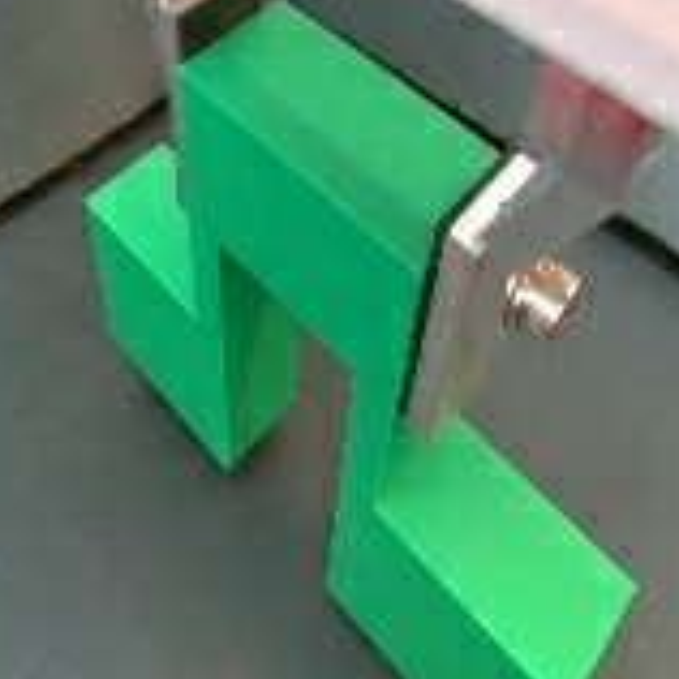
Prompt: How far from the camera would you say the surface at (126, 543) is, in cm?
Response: 19.9

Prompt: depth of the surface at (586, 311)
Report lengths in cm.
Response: 26.2

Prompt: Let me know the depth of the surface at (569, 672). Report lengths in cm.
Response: 14.4

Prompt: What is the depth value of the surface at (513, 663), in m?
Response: 0.144

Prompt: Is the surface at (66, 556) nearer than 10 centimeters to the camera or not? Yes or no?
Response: No.

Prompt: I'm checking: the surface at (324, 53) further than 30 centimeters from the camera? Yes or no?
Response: No.

